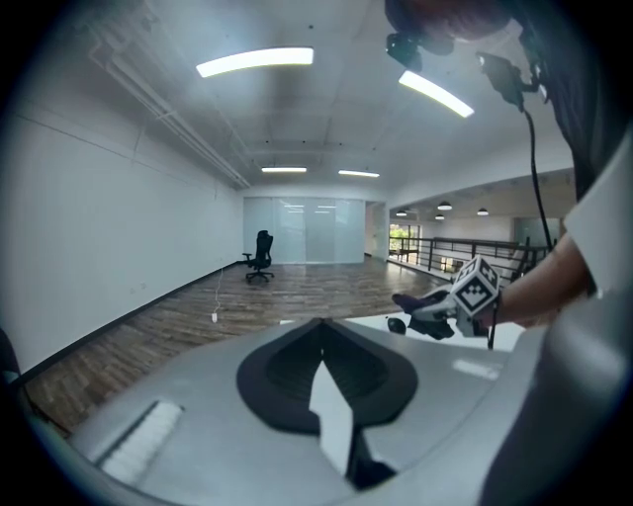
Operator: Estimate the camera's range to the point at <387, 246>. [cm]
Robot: 487.0 cm
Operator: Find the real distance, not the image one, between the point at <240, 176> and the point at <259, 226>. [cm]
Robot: 161.4 cm
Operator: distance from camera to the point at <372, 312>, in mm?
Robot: 1841 mm
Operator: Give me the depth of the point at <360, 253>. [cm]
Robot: 488.3 cm
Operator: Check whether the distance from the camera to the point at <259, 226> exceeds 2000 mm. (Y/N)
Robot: Y
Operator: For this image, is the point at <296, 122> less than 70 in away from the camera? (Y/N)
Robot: N
